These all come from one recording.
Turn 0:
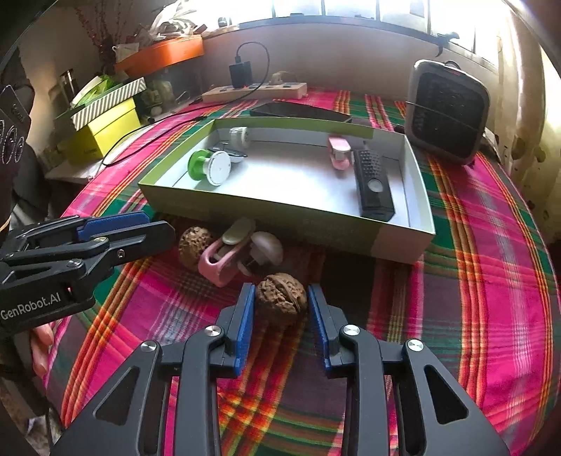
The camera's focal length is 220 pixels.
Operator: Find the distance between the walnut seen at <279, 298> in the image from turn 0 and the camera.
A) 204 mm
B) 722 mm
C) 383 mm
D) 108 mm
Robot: D)
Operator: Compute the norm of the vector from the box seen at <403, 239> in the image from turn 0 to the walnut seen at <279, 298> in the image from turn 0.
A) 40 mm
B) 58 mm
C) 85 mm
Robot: C)
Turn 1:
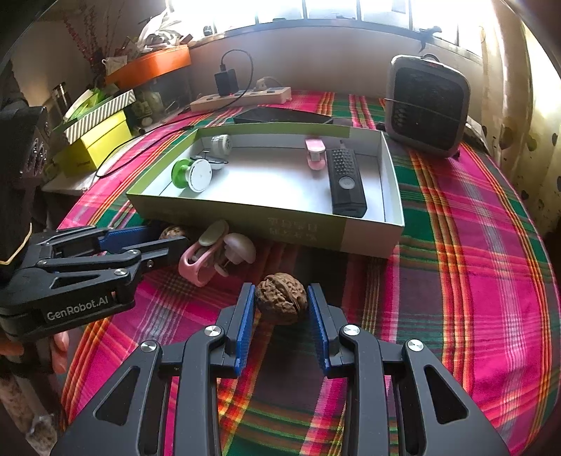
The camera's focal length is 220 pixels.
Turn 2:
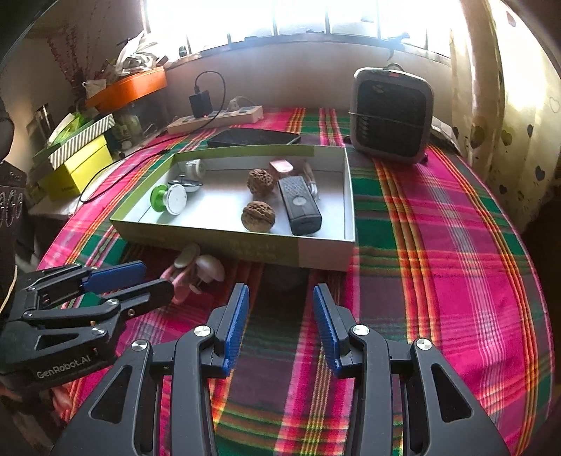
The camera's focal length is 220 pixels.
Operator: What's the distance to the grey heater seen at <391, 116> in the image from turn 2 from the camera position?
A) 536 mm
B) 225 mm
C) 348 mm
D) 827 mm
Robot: B)
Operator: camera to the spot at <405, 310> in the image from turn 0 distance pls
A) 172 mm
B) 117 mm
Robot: B)
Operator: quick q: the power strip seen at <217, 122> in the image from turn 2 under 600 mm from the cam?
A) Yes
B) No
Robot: A)
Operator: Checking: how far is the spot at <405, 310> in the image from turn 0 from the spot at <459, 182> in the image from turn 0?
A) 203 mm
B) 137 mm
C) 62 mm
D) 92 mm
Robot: A)
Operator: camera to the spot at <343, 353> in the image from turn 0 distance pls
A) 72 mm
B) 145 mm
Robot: A)
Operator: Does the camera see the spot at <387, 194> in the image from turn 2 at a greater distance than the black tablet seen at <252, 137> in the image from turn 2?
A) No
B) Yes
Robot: A)
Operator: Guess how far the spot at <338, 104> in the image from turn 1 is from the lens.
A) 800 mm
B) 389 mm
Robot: B)
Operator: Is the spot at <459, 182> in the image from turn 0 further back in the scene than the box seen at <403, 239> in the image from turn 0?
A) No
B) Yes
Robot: B)
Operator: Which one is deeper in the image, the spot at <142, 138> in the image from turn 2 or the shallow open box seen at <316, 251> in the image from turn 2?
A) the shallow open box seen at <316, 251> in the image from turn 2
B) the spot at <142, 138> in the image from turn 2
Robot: B)
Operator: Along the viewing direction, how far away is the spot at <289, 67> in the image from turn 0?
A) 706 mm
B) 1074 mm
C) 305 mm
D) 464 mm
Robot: D)
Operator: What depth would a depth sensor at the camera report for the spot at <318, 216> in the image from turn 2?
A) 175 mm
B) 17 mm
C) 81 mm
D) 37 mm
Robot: A)
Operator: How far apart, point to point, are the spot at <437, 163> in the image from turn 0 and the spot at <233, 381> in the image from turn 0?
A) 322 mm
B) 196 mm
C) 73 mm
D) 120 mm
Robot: A)
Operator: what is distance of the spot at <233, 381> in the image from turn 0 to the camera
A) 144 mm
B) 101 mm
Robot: B)
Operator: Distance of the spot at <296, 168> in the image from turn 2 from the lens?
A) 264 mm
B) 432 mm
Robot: A)
